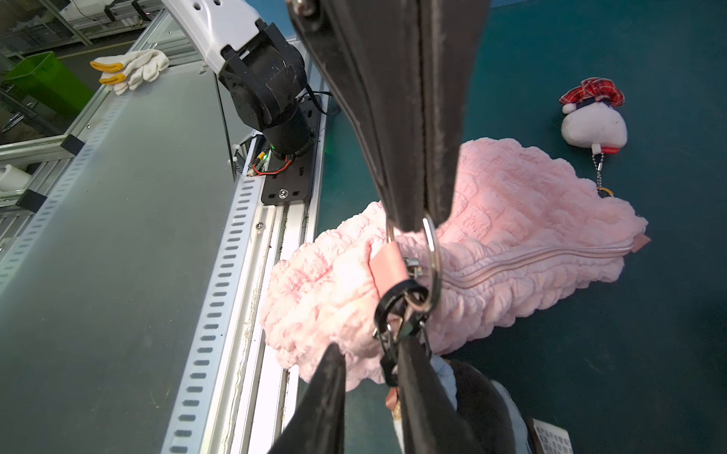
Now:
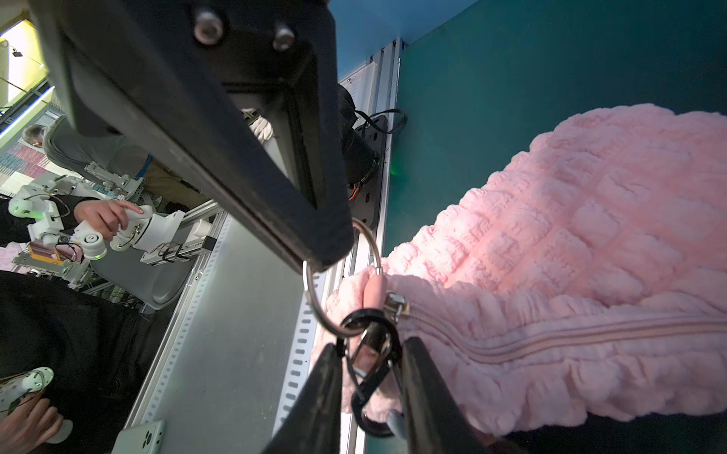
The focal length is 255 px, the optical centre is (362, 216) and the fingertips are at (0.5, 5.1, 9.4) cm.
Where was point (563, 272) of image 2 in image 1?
[474, 235]
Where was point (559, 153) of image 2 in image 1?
[469, 158]
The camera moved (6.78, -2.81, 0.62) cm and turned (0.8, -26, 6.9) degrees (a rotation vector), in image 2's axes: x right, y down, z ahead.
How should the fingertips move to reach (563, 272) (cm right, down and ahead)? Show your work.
In image 1: (474, 235)
Lens distortion: small
Without the rotation = (474, 235) rotated by (-0.8, 26, -6.9) degrees = (666, 219)
Disparity in x = 666 - 563 = 103 px
Pixels from centre = 666 - 362 = 304 px
Depth = (focal length * move right - pixels from centre * move ahead) / disparity = (255 * 6.78 - 304 * 0.62) / 103 = (1728.9 - 188.48) / 103 = 1540.42 / 103 = 15.0 cm
Right of the camera ≈ 11.8 cm
Down from the camera ≈ 3.1 cm
Offset = (right, down, depth) - fingertips = (11.8, 3.1, 15.0) - (0.5, 5.1, 9.4) = (11.3, -2.0, 5.6) cm
Between the fingers? no
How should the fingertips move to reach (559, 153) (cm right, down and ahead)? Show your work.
In image 1: (469, 158)
Lens distortion: small
Without the rotation = (469, 158) rotated by (-0.8, 26, -6.9) degrees = (639, 114)
Disparity in x = 639 - 559 = 80 px
Pixels from centre = 639 - 362 = 277 px
Depth = (focal length * move right - pixels from centre * move ahead) / disparity = (255 * 6.78 - 277 * 0.62) / 80 = (1728.9 - 171.74) / 80 = 1557.16 / 80 = 19.5 cm
Right of the camera ≈ 15.0 cm
Down from the camera ≈ -4.5 cm
Offset = (right, down, depth) - fingertips = (15.0, -4.5, 19.5) - (0.5, 5.1, 9.4) = (14.5, -9.6, 10.1) cm
Between the fingers? no
